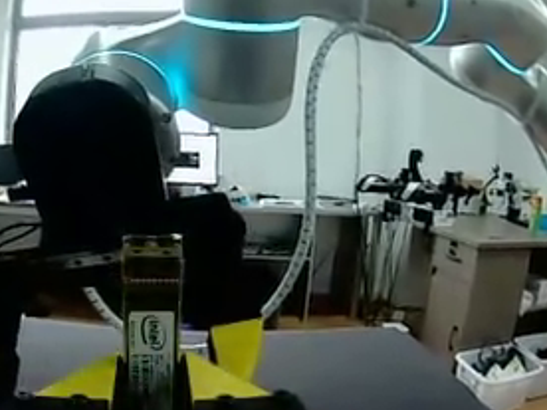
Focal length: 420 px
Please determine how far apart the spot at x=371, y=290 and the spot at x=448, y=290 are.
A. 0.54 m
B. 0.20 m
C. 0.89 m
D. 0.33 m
C
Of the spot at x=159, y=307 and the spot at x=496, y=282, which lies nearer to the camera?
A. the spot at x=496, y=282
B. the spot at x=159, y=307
B
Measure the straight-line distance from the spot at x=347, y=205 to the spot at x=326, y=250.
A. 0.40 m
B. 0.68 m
A
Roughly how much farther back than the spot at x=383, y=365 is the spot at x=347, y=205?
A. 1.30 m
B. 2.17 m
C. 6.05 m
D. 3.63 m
B
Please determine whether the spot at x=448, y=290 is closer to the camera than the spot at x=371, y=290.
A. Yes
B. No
A
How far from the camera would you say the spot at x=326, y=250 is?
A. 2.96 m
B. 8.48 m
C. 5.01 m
A
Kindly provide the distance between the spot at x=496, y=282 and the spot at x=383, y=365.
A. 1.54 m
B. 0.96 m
A
